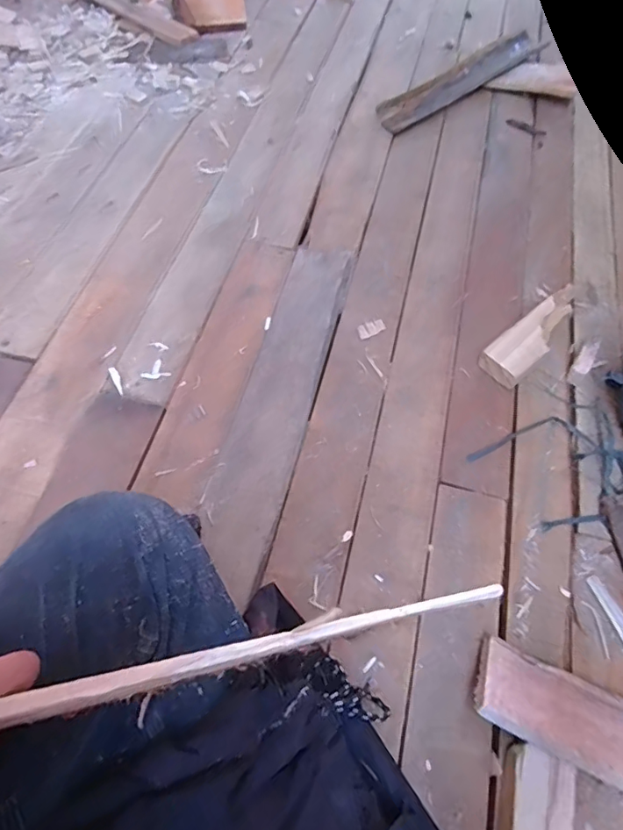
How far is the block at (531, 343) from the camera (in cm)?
72.6
